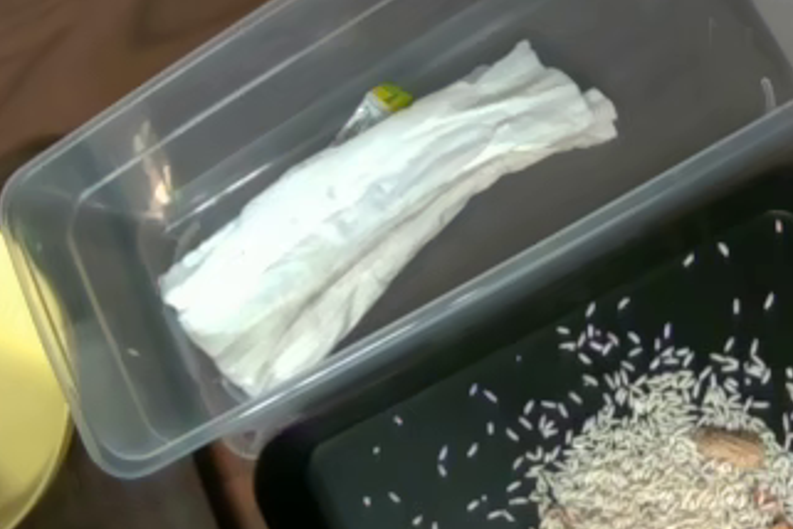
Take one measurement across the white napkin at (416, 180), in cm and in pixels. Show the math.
Physical size ≈ 19.4 cm
Edge pixels: (200, 345), (557, 73)
Apparent size = √((557 − 200)² + (345 − 73)²) = 449 px
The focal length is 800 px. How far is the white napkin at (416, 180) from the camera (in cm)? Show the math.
Distance = focal length × physical size ÷ apparent size = 800 × 19.4 ÷ 449 = 34.6 cm
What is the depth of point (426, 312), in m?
0.283
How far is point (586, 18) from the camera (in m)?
0.360
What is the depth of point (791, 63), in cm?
32.9
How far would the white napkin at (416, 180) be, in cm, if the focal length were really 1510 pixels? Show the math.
Distance = focal length × physical size ÷ apparent size = 1510 × 19.4 ÷ 449 = 65.2 cm
